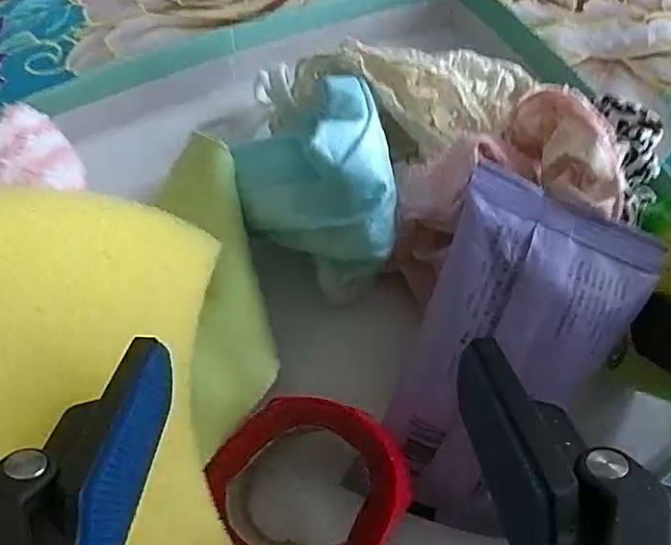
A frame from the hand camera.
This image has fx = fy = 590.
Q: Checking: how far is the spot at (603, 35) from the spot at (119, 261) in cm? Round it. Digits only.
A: 28
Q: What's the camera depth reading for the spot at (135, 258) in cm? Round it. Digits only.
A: 14
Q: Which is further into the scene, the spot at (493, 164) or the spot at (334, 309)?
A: spot at (334, 309)
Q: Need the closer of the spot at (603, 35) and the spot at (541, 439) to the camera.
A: spot at (541, 439)
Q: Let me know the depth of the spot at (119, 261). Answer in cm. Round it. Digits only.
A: 14
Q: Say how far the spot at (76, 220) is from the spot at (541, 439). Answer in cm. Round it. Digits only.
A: 11
